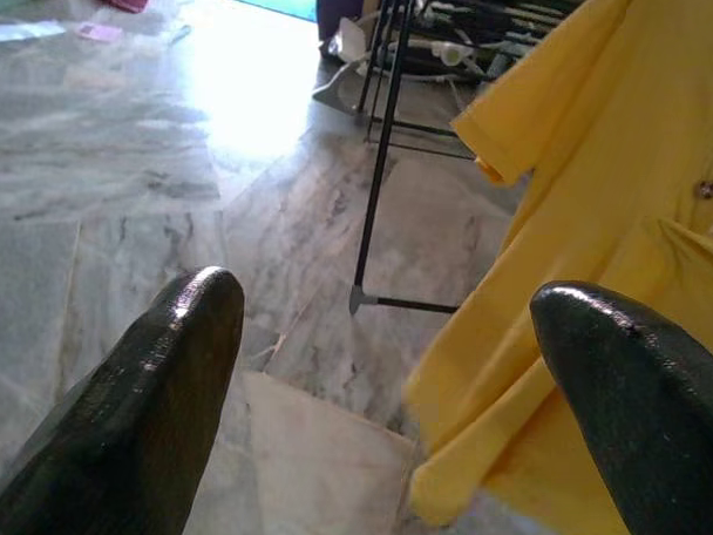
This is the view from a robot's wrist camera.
(1) Is the distance from the camera to pixel (309, 339) smaller than the distance from the camera to pixel (232, 205)?
Solution: yep
(2) which is deeper pixel (289, 191) or pixel (525, 529)
Solution: pixel (289, 191)
(3) What's the spatial distance between pixel (232, 205) and pixel (309, 339)? Roughly is fine.
Solution: ~17 inches
(4) how far is pixel (289, 191) from pixel (711, 377) in real life
Roughly is fine.
Solution: ~49 inches
(5) What is the distance between the camera and pixel (464, 526)? Roughly is fine.
Solution: ~30 inches
